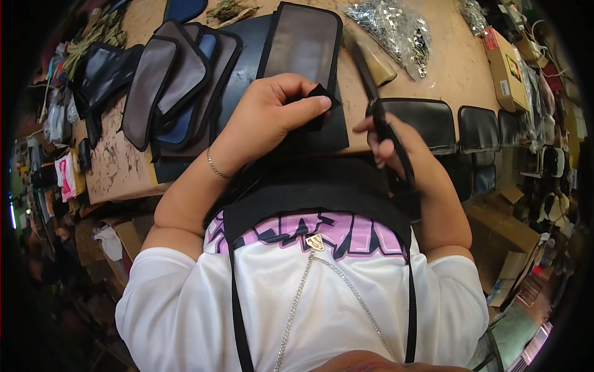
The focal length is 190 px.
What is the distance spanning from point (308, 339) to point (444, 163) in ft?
2.437

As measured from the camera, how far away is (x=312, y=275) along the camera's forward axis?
0.176 metres

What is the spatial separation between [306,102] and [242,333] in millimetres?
218

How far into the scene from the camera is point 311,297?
16.0cm

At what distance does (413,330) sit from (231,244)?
0.210 meters

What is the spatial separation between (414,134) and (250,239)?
228mm

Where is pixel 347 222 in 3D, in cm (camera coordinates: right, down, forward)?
(4.8, 4.2, 19.9)

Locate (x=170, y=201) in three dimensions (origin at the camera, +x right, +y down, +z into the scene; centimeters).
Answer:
(-18.4, 2.5, 21.9)

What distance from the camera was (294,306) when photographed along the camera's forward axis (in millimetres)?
150

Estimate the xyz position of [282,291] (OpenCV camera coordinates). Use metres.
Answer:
(-0.019, 0.101, 0.158)

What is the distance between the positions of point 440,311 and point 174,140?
460mm

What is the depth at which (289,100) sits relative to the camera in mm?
191

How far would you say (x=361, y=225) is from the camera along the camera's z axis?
196 mm

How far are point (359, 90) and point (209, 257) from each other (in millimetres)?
359

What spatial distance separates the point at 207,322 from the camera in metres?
0.112

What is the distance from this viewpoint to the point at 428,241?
27.1 centimetres

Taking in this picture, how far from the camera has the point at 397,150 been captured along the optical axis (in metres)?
0.184

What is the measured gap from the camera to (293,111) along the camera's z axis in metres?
0.169
